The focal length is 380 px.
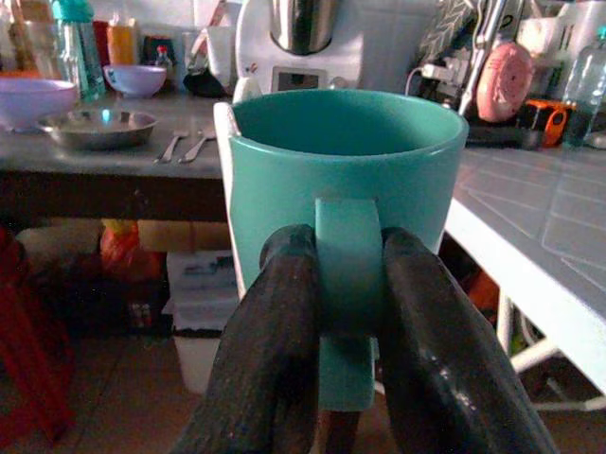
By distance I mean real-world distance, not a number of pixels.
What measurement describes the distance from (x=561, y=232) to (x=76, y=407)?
3.662ft

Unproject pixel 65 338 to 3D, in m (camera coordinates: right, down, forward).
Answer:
(-0.646, 0.319, 1.048)

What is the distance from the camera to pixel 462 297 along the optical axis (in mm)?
67

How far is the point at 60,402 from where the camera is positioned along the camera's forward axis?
90.1 cm

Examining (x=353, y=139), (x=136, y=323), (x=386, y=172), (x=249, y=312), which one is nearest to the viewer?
(x=249, y=312)

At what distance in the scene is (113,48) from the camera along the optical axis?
978mm

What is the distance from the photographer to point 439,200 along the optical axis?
113 millimetres

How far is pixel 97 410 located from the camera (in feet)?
3.168

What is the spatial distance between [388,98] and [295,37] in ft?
2.605

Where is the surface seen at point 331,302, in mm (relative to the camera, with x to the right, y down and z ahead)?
(6, 16, 78)

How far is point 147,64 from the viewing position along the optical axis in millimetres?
1036

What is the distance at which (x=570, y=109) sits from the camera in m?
0.761

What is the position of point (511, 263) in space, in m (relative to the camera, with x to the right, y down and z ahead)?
(0.188, 0.038, 0.348)

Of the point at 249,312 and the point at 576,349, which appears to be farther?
the point at 576,349

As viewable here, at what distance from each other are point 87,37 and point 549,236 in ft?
3.000

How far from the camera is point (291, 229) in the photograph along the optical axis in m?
0.094

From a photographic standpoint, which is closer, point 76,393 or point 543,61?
point 543,61

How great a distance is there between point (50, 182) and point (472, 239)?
525 millimetres

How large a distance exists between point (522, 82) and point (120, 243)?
3.558 feet

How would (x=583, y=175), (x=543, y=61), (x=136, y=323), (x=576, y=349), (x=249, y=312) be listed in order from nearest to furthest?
(x=249, y=312) → (x=576, y=349) → (x=583, y=175) → (x=543, y=61) → (x=136, y=323)

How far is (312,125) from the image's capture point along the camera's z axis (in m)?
0.173

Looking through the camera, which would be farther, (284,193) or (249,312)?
(284,193)

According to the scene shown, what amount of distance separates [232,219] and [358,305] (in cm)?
6.3
